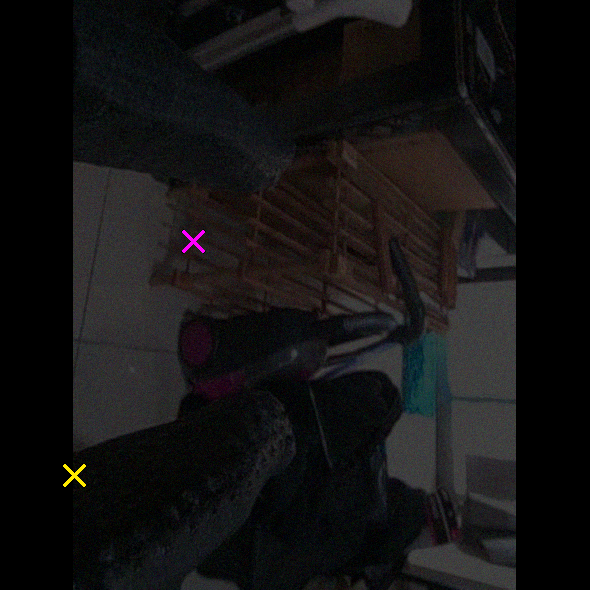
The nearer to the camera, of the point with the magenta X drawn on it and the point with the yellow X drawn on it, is the point with the yellow X drawn on it.
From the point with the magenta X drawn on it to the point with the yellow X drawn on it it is 1072 mm.
